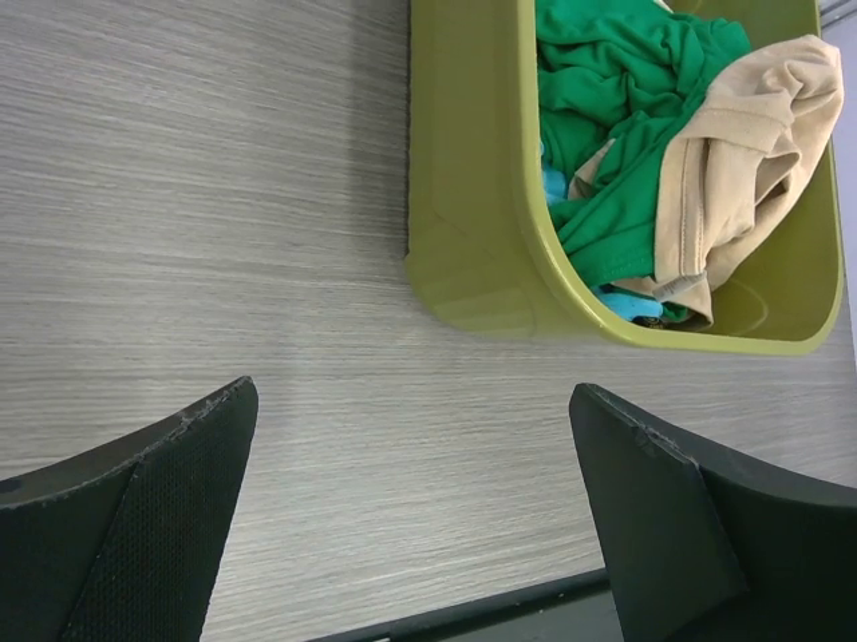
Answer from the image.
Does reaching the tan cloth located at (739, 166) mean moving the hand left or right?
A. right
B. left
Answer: A
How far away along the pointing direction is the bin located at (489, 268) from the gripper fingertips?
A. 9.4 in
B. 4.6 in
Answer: B
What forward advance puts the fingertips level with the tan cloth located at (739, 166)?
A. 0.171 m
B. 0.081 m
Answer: A
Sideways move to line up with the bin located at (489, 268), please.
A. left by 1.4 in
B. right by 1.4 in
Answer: B
